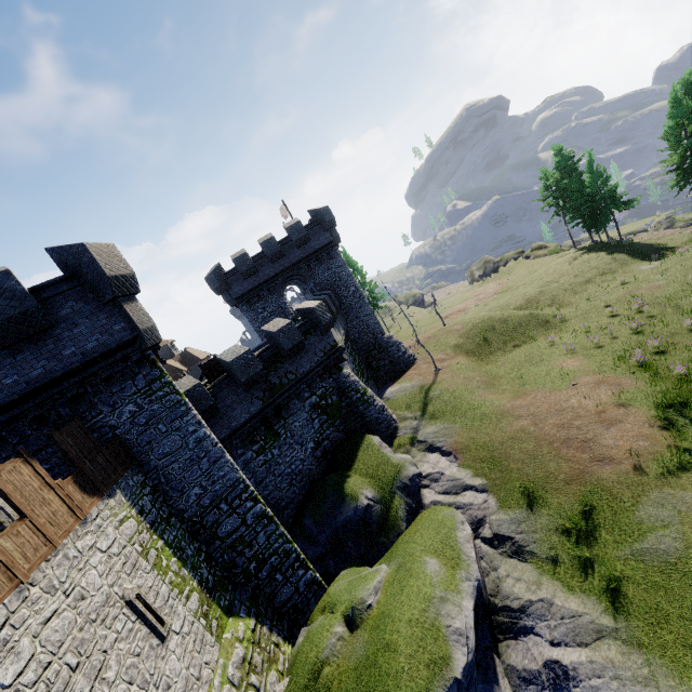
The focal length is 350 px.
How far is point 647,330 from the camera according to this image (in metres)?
21.4

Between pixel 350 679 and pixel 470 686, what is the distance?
321 cm

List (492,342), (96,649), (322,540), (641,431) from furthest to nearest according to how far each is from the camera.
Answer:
(492,342) > (322,540) > (641,431) > (96,649)

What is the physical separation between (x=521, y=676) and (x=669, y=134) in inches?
1865

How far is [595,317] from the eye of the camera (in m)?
25.9

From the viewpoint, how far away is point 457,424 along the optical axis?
20.2 m

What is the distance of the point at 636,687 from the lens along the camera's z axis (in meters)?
8.22

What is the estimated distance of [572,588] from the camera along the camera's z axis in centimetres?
1091

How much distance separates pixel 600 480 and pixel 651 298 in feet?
61.4

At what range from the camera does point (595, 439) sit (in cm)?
1436

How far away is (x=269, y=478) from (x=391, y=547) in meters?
7.39

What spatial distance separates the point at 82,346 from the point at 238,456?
9928 millimetres

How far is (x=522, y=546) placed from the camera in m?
13.1

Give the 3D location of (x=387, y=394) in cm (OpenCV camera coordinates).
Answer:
(333, 384, 2764)

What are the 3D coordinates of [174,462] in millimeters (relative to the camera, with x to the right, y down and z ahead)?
(-5955, 4039, 12023)

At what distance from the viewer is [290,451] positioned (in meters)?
20.0

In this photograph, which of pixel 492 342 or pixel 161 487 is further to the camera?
pixel 492 342

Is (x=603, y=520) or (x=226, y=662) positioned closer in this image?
(x=226, y=662)

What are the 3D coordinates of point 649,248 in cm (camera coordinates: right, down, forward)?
(3041, -981, 3469)

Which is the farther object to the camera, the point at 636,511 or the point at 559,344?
the point at 559,344

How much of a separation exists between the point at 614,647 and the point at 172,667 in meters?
11.3

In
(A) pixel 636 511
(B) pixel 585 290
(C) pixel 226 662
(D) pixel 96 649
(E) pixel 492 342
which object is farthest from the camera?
(B) pixel 585 290

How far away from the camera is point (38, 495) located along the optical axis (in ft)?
25.5
